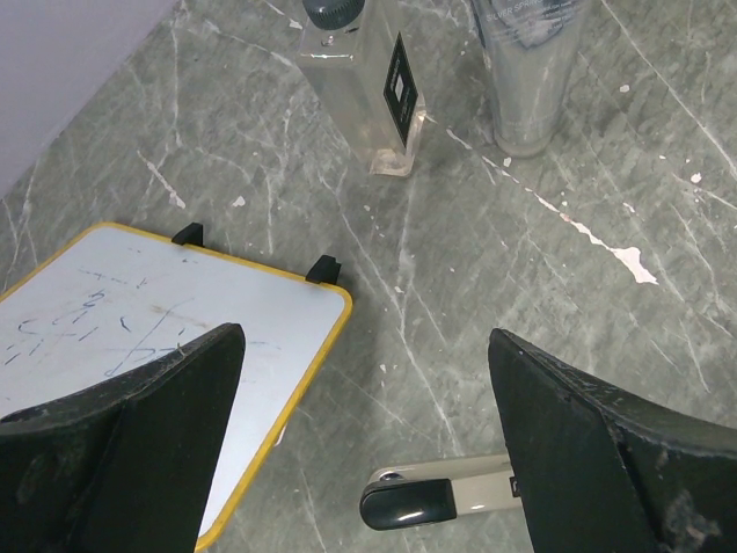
z offset point <101, 241> from point <225, 487>: 0.172 m
straight-line distance point <721, 91> to point <101, 241>: 0.559 m
camera range to point <136, 414>: 0.084 m
point <721, 91> distance from viewpoint: 0.356 m
